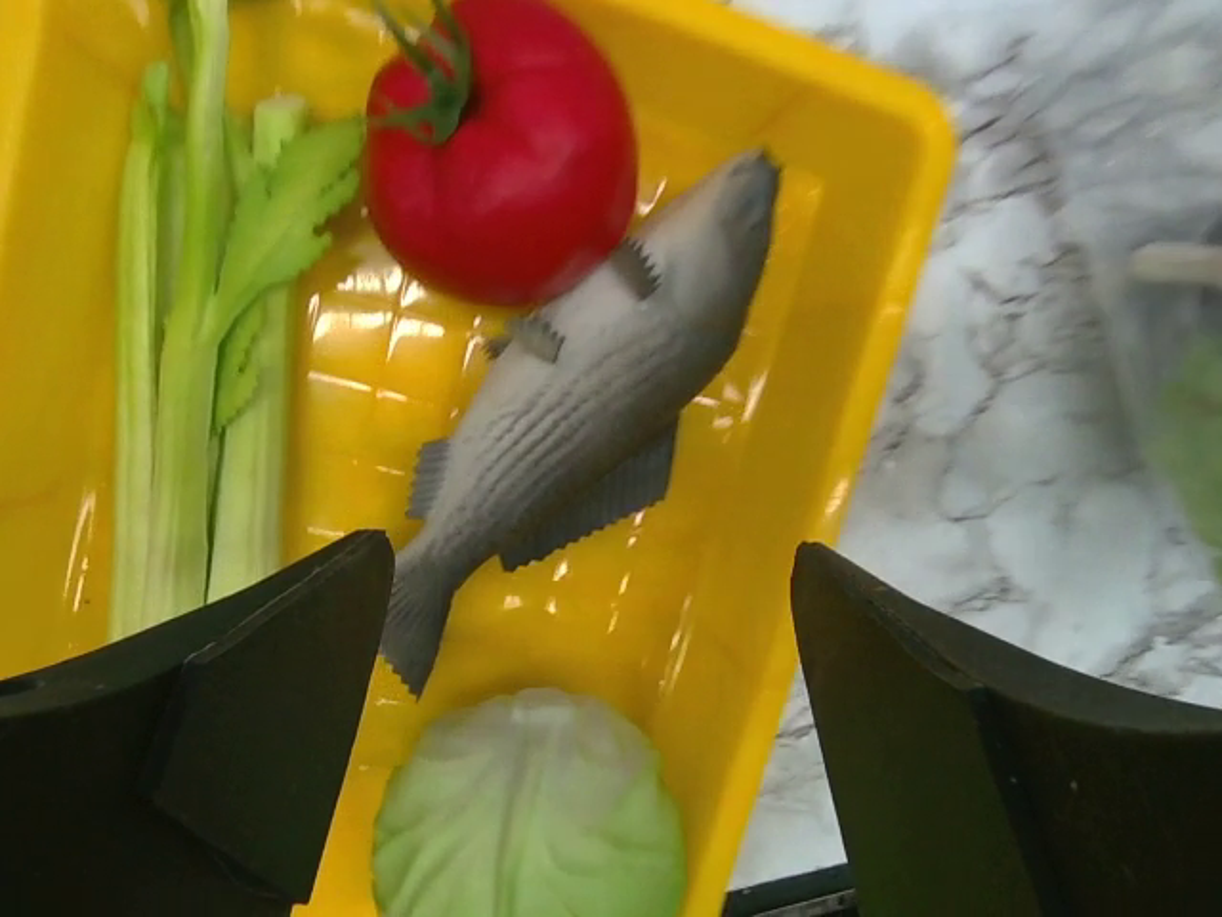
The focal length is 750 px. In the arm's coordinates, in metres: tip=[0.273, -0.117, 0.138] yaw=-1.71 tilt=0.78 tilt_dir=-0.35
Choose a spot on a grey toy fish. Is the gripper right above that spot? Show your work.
Grey toy fish: pixel (562, 444)
Where the gripper would land: (537, 492)
Error right in the picture ≈ 0.007 m
Error up in the picture ≈ 0.016 m
Picture right, in the arm's axes = (cos(yaw), sin(yaw)) = (cos(-1.71), sin(-1.71)) = (-0.139, -0.990)
Picture up, in the arm's axes = (-sin(yaw), cos(yaw)) = (0.990, -0.139)
Move = error right × picture right + error up × picture up = 0.007 × (-0.139, -0.990) + 0.016 × (0.990, -0.139) = (0.015, -0.009) m
Goal = tip + move = (0.273, -0.117) + (0.015, -0.009) = (0.288, -0.126) m
Length of the move = √(0.015² + (-0.009)²) = 0.017 m
Lined up (within 0.02 m)? 0.017 < 0.02, so yes
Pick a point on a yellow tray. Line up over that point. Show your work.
Yellow tray: pixel (659, 616)
Where the gripper would land: (537, 492)
Error right in the picture ≈ 0.049 m
Error up in the picture ≈ -0.054 m
Picture right, in the arm's axes = (cos(yaw), sin(yaw)) = (cos(-1.71), sin(-1.71)) = (-0.139, -0.990)
Picture up, in the arm's axes = (-sin(yaw), cos(yaw)) = (0.990, -0.139)
Move = error right × picture right + error up × picture up = 0.049 × (-0.139, -0.990) + (-0.054) × (0.990, -0.139) = (-0.060, -0.041) m
Goal = tip + move = (0.273, -0.117) + (-0.060, -0.041) = (0.213, -0.158) m
Length of the move = √((-0.060)² + (-0.041)²) = 0.073 m
Lined up already (within 0.02 m)? 0.073 ≥ 0.02, so no
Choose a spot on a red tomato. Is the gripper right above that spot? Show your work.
Red tomato: pixel (503, 170)
Where the gripper would land: (537, 492)
Error right in the picture ≈ -0.012 m
Error up in the picture ≈ 0.088 m
Picture right, in the arm's axes = (cos(yaw), sin(yaw)) = (cos(-1.71), sin(-1.71)) = (-0.139, -0.990)
Picture up, in the arm's axes = (-sin(yaw), cos(yaw)) = (0.990, -0.139)
Move = error right × picture right + error up × picture up = -0.012 × (-0.139, -0.990) + 0.088 × (0.990, -0.139) = (0.089, 0.000) m
Goal = tip + move = (0.273, -0.117) + (0.089, 0.000) = (0.362, -0.117) m
Length of the move = √(0.089² + 0.000²) = 0.089 m
Lined up (within 0.02 m)? 0.089 ≥ 0.02, so no
